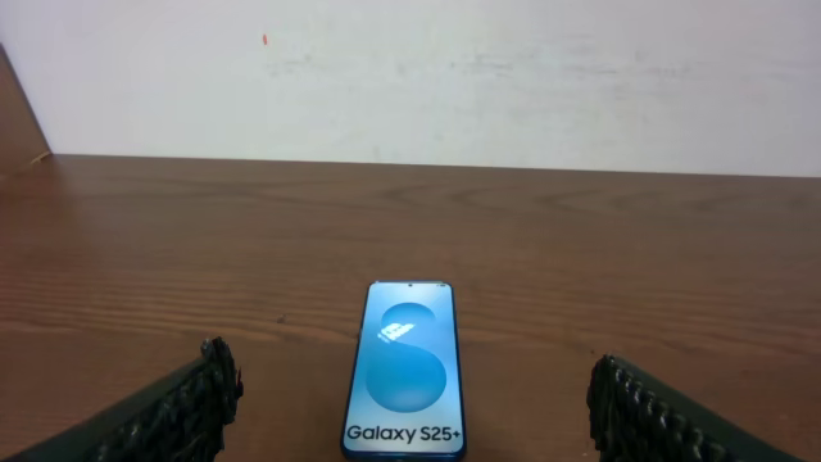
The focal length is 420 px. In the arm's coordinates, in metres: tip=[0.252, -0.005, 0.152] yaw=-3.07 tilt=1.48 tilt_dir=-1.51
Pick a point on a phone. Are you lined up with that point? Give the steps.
Phone: pixel (403, 425)
Spot straight below the gripper: below the image
Offset right in the image ≈ 0.000 m
Offset up in the image ≈ 0.091 m
Image right, in the arm's axes = (cos(yaw), sin(yaw)) = (cos(-3.07), sin(-3.07)) = (-0.997, -0.072)
Image up, in the arm's axes = (-sin(yaw), cos(yaw)) = (0.072, -0.997)
Move = offset right × image right + offset up × image up = 0.000 × (-0.997, -0.072) + 0.091 × (0.072, -0.997) = (0.007, -0.091) m
Target = tip + move = (0.252, -0.005) + (0.007, -0.091) = (0.259, -0.096) m
Distance to move = √(0.007² + (-0.091)²) = 0.091 m
Lined up (within 0.02 m)? 0.091 ≥ 0.02, so no
